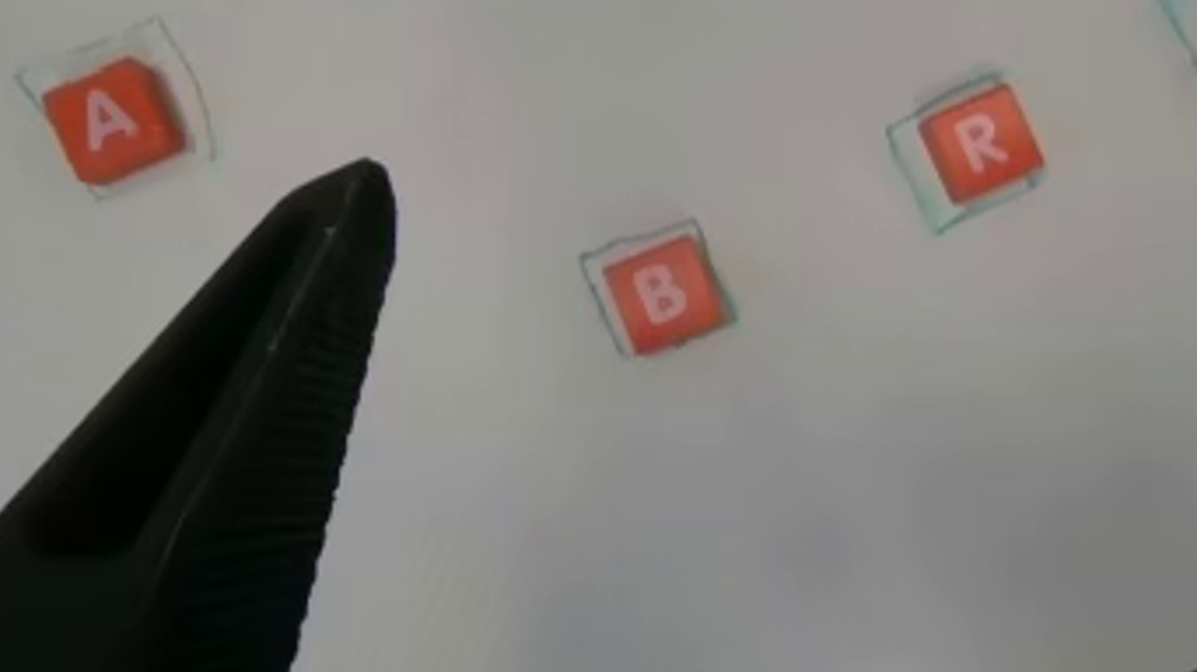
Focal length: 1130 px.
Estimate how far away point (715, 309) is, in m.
0.354
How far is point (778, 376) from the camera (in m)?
0.368
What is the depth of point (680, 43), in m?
0.374
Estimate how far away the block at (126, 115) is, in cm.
33.3
